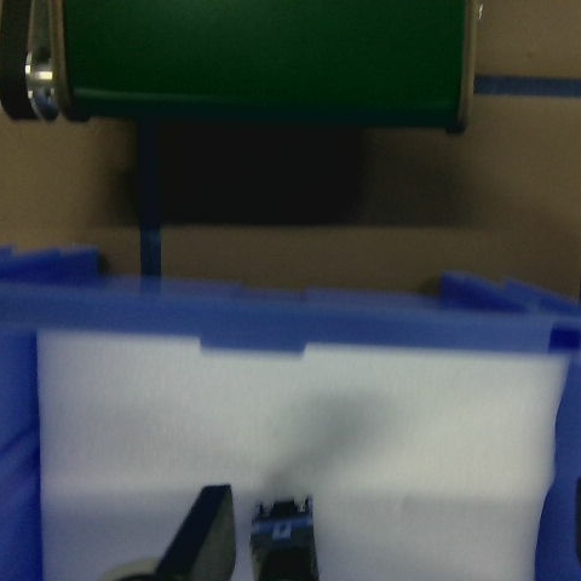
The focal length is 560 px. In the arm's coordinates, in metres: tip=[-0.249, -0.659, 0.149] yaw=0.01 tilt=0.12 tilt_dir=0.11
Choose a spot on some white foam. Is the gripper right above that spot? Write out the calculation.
White foam: at (420, 448)
Where the gripper would land: (355, 382)
Error right in the image ≈ 0.033 m
Error up in the image ≈ -0.036 m
Image right, in the arm's axes = (cos(yaw), sin(yaw)) = (cos(0.01), sin(0.01)) = (1.000, 0.010)
Image up, in the arm's axes = (-sin(yaw), cos(yaw)) = (-0.010, 1.000)
Move = error right × image right + error up × image up = 0.033 × (1.000, 0.010) + (-0.036) × (-0.010, 1.000) = (0.033, -0.036) m
Goal = tip + move = (-0.249, -0.659) + (0.033, -0.036) = (-0.216, -0.695) m
Length of the move = √(0.033² + (-0.036)²) = 0.049 m
Lined up (within 0.02 m)? 0.049 ≥ 0.02, so no
